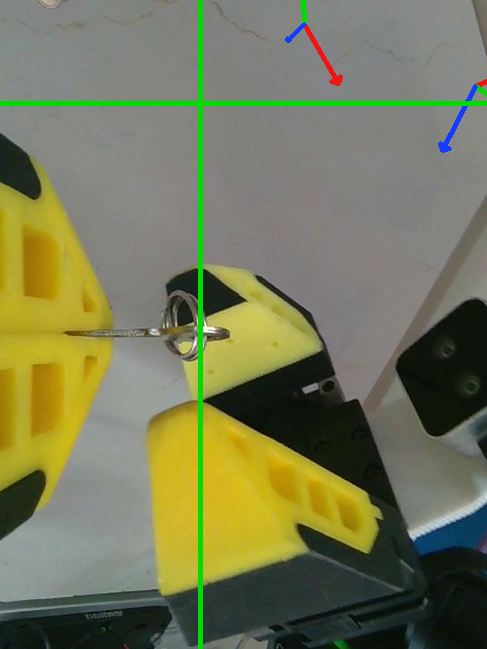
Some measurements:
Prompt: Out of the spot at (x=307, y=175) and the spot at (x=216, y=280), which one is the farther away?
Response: The spot at (x=307, y=175)

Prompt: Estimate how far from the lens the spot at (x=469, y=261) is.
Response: 65cm

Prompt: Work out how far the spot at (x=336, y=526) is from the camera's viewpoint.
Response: 10cm

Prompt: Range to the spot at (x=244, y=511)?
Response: 9cm

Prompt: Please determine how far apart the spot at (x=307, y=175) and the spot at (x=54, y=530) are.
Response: 38cm

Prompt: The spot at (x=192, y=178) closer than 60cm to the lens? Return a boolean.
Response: True

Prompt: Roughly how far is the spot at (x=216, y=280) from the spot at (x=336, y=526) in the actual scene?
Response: 8cm

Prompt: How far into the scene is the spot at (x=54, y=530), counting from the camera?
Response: 36cm

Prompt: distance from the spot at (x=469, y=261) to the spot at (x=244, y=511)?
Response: 66cm

